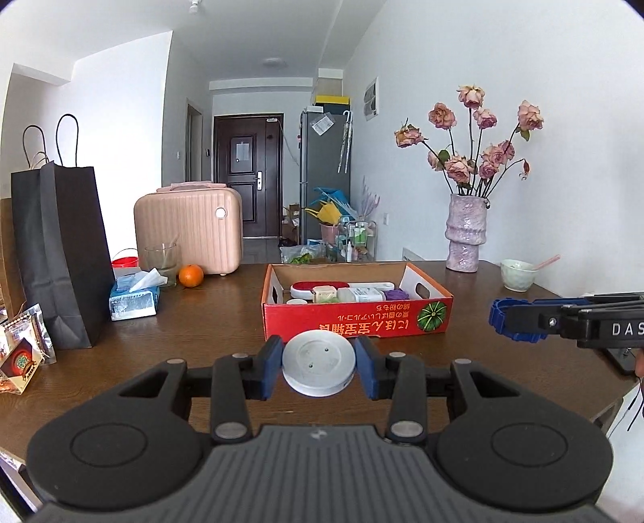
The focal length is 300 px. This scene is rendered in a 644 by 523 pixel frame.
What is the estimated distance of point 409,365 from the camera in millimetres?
93

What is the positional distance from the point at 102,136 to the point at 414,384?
3495 millimetres

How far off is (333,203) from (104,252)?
8.405 ft

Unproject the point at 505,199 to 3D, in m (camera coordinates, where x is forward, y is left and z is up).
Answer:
(0.894, -0.652, 0.243)

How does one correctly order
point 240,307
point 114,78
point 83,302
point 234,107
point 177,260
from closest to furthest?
point 83,302, point 240,307, point 177,260, point 114,78, point 234,107

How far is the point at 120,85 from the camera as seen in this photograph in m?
2.170

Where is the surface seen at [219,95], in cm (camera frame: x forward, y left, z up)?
(424.5, 169.3, 291.3)

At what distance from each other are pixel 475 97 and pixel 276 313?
0.709 metres

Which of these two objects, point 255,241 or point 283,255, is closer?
point 283,255

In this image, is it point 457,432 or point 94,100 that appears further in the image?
point 94,100

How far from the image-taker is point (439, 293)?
531 mm

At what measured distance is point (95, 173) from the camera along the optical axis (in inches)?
94.33

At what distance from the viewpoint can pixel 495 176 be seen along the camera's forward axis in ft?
3.061

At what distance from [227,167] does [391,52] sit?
11.699ft

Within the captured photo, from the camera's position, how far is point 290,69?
12.051ft

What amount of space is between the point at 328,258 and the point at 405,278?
2202 mm

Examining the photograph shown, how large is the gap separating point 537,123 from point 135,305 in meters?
1.035

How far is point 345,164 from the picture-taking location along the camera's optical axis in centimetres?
323.7

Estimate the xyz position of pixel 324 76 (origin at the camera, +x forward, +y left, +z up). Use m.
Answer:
(3.424, -0.056, 2.572)

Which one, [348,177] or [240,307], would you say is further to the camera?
[348,177]

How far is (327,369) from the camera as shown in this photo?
136mm

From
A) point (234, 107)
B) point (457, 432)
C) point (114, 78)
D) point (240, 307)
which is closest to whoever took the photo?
point (457, 432)

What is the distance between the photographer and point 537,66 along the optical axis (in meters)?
0.587
